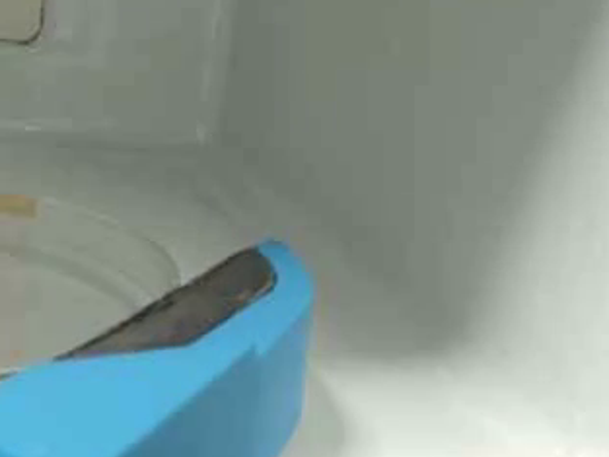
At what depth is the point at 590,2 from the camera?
0.591 feet

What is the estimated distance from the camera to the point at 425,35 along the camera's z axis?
0.759 feet

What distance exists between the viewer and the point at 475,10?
21.3 centimetres

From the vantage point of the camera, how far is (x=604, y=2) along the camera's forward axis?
0.177m

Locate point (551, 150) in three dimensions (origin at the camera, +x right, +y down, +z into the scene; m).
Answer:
(0.050, -0.016, 0.190)

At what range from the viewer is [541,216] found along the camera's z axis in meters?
0.192

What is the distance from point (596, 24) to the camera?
179 millimetres

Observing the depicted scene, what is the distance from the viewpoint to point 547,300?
189 mm

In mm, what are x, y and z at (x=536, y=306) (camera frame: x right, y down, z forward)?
(47, 16, 192)

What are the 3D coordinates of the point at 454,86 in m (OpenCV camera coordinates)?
(0.036, -0.035, 0.220)

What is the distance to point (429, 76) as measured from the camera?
22.9 cm

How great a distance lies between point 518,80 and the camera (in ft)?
0.651
